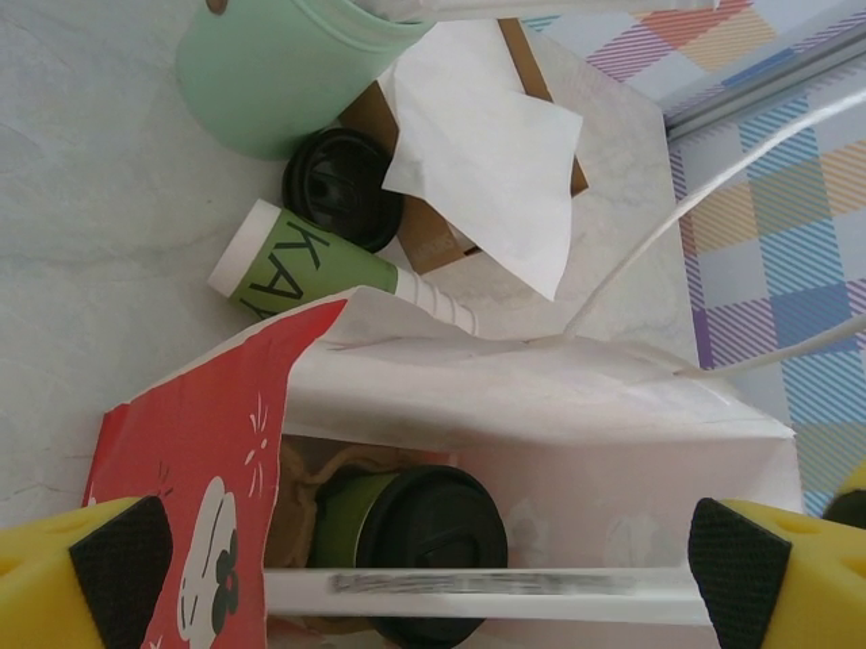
Find the offset of the takeout coffee seen at 425,540 from the fingertip point, expressed in the gripper frame. Measure in m. Leave out the unit. Use signs: + is right and up and forward.
[+0.000, -0.131, +0.115]
What up/down adjustment of the end effector, in its own frame, centers it on the white napkin seen at 481,149? Measure in m. Leave out the unit. Positive means up.
+0.009
How much do the fingers need to go left or right to get in line with the loose black lid seen at 341,189? Measure in m. Leave out the unit. Count right as positive.
-0.061
Give me the depth of the loose black lid seen at 341,189. Measure in m. Leave out the unit.
0.385
Tell me the along-axis distance from the gripper's tips to the white napkin seen at 481,149. Measure in m. Leave out the unit.
0.409
To center the gripper on the white napkin seen at 481,149, go left or right?
right
